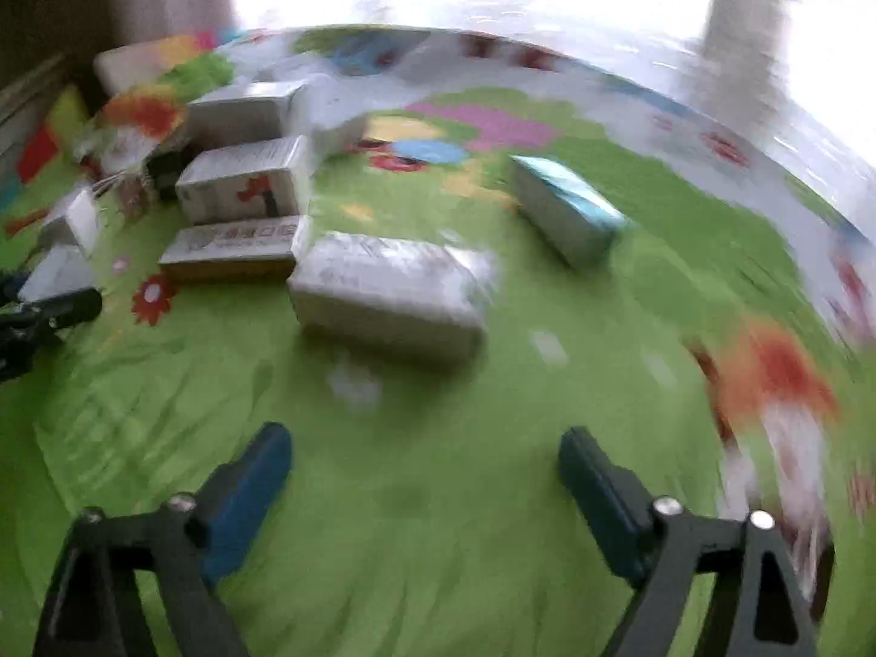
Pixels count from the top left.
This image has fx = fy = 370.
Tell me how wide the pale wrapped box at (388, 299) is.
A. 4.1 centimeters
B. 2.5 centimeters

A

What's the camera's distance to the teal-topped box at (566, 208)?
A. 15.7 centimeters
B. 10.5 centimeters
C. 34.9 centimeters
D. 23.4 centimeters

A

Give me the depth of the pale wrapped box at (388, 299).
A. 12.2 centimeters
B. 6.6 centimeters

A

